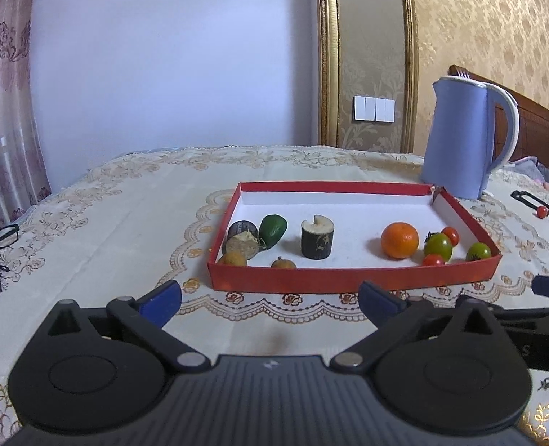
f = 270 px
Question: Estimate the camera's range to the point at <244, 104>.
Options: 0.90 m | 1.87 m
Answer: 0.90 m

Question: Judge whether the point at <331, 343> lies more than 0.1 m away from the camera.
Options: No | Yes
Answer: Yes

Question: The point at <331, 306> is how far from the camera?
Options: 0.15 m | 0.33 m | 0.48 m | 0.22 m
Answer: 0.22 m

Question: Which is at less depth: the point at <428, 208> or the point at <404, 24>?
Options: the point at <404, 24> | the point at <428, 208>
Answer: the point at <428, 208>

